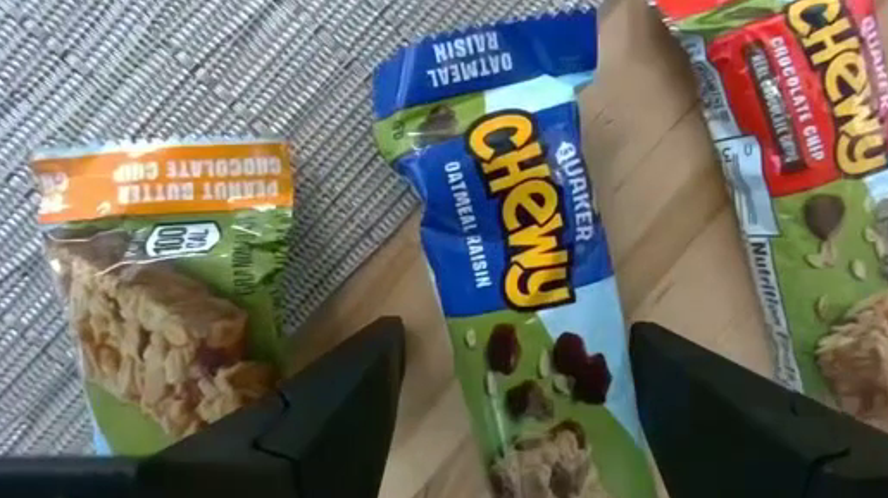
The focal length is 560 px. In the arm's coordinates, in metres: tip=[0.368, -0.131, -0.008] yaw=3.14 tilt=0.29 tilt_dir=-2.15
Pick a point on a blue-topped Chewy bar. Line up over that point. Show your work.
Blue-topped Chewy bar: pixel (504, 249)
Where the gripper would land: (524, 351)
Error right in the image ≈ -0.009 m
Error up in the image ≈ 0.023 m
Image right, in the arm's axes = (cos(yaw), sin(yaw)) = (cos(3.14), sin(3.14)) = (-1.000, 0.002)
Image up, in the arm's axes = (-sin(yaw), cos(yaw)) = (-0.002, -1.000)
Move = error right × image right + error up × image up = -0.009 × (-1.000, 0.002) + 0.023 × (-0.002, -1.000) = (0.009, -0.023) m
Target = tip + move = (0.368, -0.131) + (0.009, -0.023) = (0.377, -0.154) m
Distance to move = √(0.009² + (-0.023)²) = 0.025 m
Lined up before the move (within 0.02 m)? 0.025 ≥ 0.02, so no
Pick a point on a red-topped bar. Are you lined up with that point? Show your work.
Red-topped bar: pixel (814, 164)
Where the gripper would land: (524, 351)
Error right in the image ≈ 0.045 m
Error up in the image ≈ 0.036 m
Image right, in the arm's axes = (cos(yaw), sin(yaw)) = (cos(3.14), sin(3.14)) = (-1.000, 0.002)
Image up, in the arm's axes = (-sin(yaw), cos(yaw)) = (-0.002, -1.000)
Move = error right × image right + error up × image up = 0.045 × (-1.000, 0.002) + 0.036 × (-0.002, -1.000) = (-0.045, -0.036) m
Target = tip + move = (0.368, -0.131) + (-0.045, -0.036) = (0.323, -0.167) m
Distance to move = √((-0.045)² + (-0.036)²) = 0.058 m
Lined up (within 0.02 m)? 0.058 ≥ 0.02, so no
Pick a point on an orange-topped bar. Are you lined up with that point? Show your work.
Orange-topped bar: pixel (168, 285)
Where the gripper would land: (524, 351)
Error right in the image ≈ -0.056 m
Error up in the image ≈ 0.019 m
Image right, in the arm's axes = (cos(yaw), sin(yaw)) = (cos(3.14), sin(3.14)) = (-1.000, 0.002)
Image up, in the arm's axes = (-sin(yaw), cos(yaw)) = (-0.002, -1.000)
Move = error right × image right + error up × image up = -0.056 × (-1.000, 0.002) + 0.019 × (-0.002, -1.000) = (0.056, -0.019) m
Target = tip + move = (0.368, -0.131) + (0.056, -0.019) = (0.424, -0.150) m
Distance to move = √(0.056² + (-0.019)²) = 0.059 m
Lined up (within 0.02 m)? 0.059 ≥ 0.02, so no
